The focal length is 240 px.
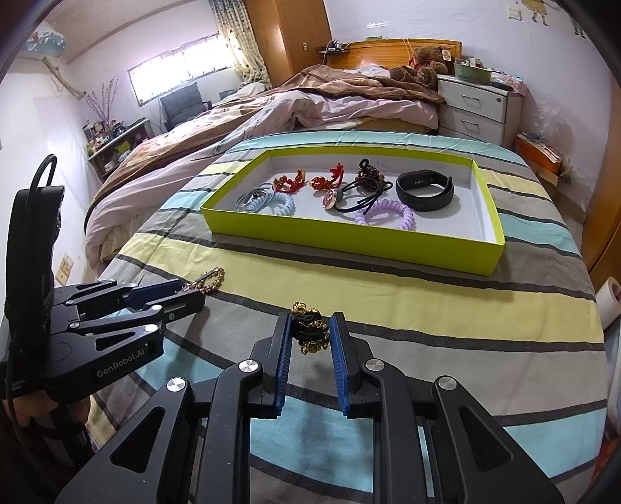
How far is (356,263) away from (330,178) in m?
0.142

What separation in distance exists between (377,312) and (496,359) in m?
0.091

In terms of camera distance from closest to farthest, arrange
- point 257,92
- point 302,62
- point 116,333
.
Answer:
point 116,333, point 302,62, point 257,92

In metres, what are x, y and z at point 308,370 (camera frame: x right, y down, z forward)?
(0.000, 0.067, 0.135)

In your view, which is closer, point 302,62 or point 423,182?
point 423,182

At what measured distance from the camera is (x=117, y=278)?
9.02 inches

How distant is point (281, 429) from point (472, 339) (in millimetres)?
130

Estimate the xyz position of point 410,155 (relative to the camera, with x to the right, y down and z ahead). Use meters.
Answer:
(0.121, -0.124, 0.246)

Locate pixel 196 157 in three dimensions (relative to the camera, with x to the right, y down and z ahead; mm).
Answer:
(-345, -316, 631)

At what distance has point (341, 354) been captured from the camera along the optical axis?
0.281ft

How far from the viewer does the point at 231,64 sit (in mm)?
2037

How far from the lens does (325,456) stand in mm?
95

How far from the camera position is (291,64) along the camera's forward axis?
1.756 m

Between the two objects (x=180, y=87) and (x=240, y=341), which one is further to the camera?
(x=180, y=87)

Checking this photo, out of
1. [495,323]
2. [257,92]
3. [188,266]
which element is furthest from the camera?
[257,92]

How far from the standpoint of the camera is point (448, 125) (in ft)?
3.157

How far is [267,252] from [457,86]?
1.262 m

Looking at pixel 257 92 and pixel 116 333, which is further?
pixel 257 92

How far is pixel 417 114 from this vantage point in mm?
889

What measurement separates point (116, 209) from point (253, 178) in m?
0.572

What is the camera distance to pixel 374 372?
74 millimetres

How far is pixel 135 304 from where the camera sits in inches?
5.98

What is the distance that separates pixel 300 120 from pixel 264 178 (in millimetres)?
617
